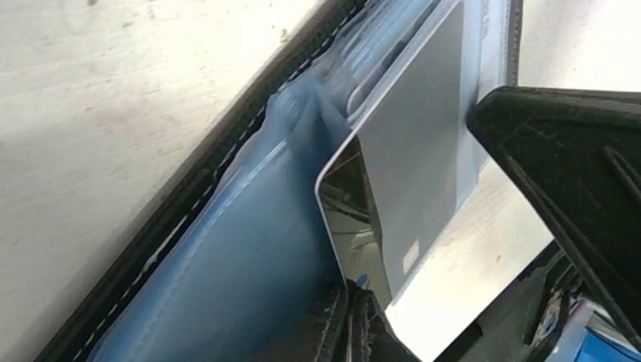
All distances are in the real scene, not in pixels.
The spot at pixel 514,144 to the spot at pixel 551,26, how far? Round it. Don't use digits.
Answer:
Eight centimetres.
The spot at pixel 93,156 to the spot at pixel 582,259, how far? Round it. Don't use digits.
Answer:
Twelve centimetres.
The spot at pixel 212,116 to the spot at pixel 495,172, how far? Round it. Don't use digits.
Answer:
Fifteen centimetres.
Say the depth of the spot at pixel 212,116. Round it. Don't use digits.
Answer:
Ten centimetres.
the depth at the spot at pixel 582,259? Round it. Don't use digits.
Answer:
Fifteen centimetres.
